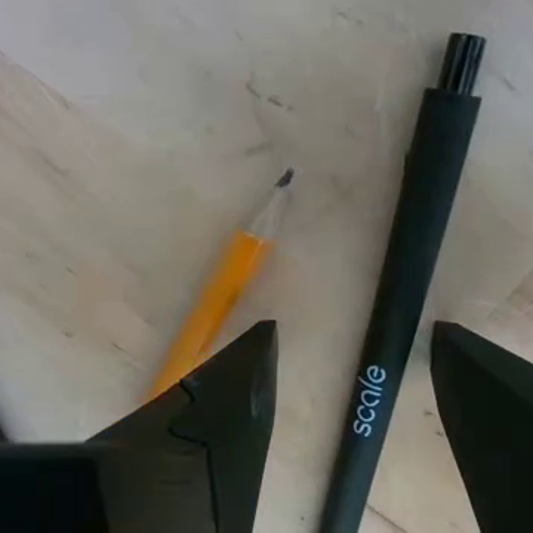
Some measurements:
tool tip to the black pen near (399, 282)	2 centimeters
